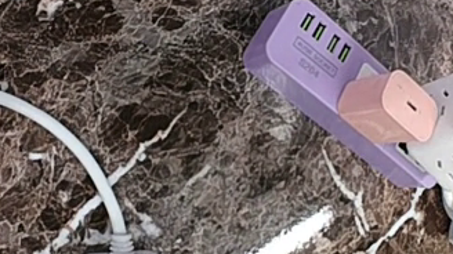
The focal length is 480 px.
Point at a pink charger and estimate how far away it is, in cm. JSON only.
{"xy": [387, 105], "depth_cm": 24.7}
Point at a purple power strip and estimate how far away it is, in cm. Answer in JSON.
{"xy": [297, 53], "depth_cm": 27.0}
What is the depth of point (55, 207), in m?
0.237
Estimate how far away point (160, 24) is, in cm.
26.5
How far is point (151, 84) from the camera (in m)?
0.262
